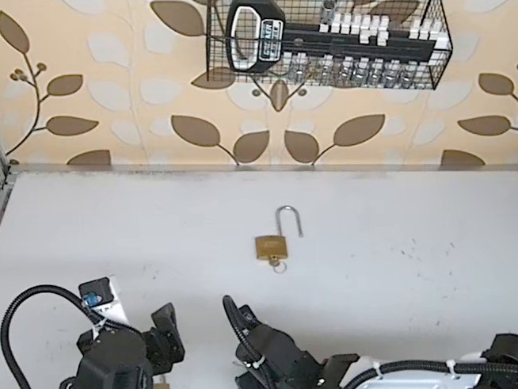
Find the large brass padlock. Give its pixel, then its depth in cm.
(268, 245), 108.4 cm
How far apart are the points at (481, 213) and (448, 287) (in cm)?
19.3
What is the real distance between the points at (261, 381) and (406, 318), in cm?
38.9
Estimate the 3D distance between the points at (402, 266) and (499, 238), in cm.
19.7
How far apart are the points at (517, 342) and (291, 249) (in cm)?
60.4
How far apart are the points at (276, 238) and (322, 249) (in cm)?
9.0
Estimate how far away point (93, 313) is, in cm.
66.9
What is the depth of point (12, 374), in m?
0.666
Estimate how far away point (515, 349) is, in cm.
52.0
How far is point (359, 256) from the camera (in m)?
1.086
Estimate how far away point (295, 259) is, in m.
1.084
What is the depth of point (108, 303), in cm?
68.8
